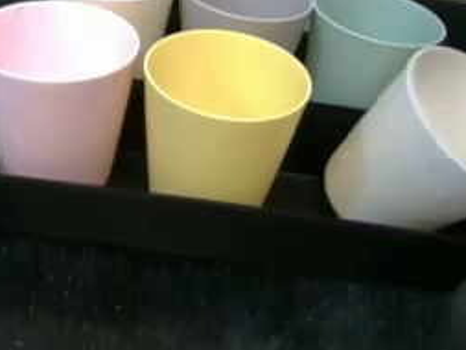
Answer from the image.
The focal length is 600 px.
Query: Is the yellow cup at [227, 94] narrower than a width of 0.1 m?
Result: Yes
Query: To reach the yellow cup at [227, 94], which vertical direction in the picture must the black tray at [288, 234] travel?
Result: up
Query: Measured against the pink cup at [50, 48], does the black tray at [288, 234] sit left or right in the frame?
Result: right
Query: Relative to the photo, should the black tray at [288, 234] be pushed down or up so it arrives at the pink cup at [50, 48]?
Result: up
